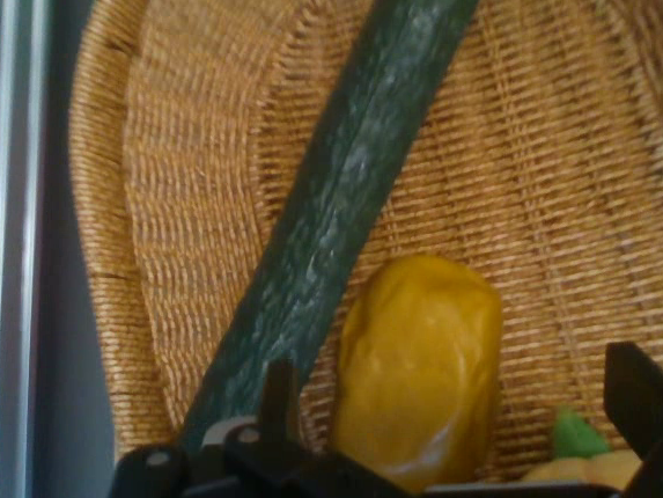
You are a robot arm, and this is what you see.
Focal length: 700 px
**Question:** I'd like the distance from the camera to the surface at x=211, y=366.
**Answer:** It's 25.3 centimeters away.

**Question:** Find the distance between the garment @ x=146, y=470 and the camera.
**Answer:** This photo doesn't show any garment.

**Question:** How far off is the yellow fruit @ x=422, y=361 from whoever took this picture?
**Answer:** 24.5 centimeters, roughly.

